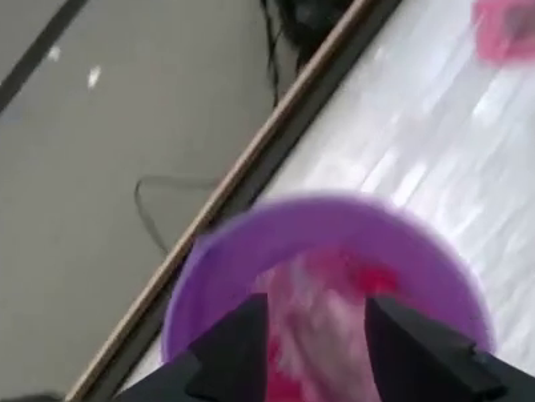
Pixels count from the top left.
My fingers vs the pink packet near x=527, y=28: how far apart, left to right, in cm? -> 17.0 to the right
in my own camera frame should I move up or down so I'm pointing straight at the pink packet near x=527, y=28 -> up
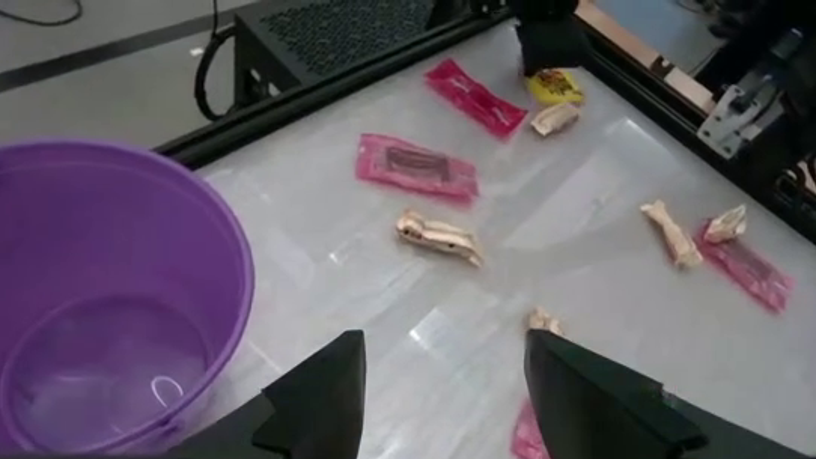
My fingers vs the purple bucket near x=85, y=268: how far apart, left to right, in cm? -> 18.8 to the left
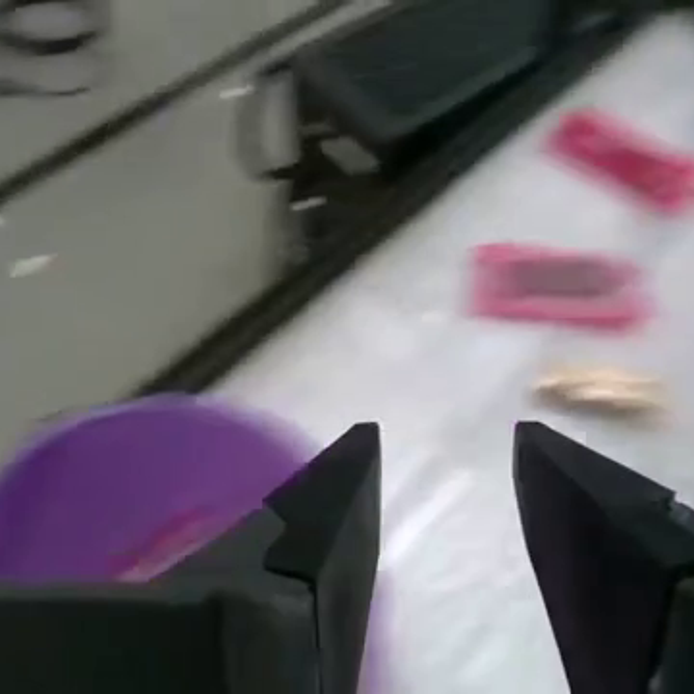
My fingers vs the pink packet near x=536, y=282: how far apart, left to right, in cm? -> 8.4 to the right
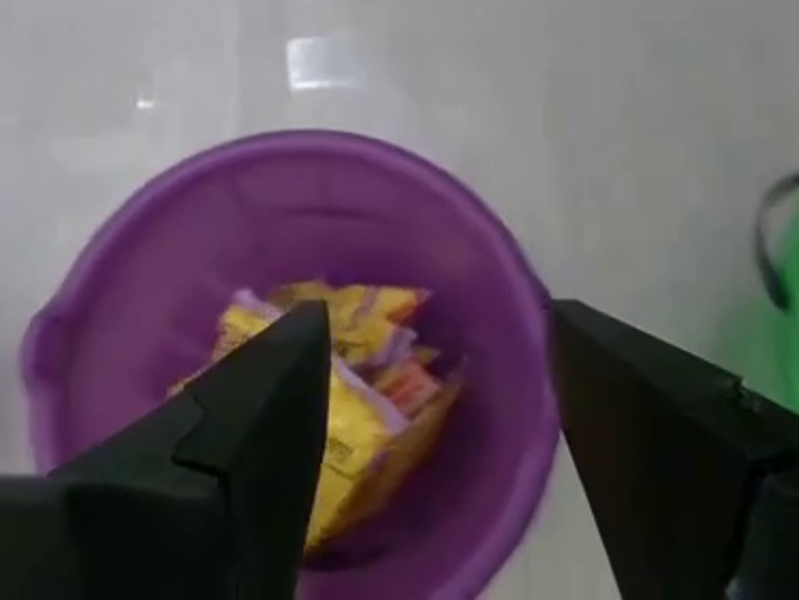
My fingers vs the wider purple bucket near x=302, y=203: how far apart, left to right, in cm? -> 4.0 to the left
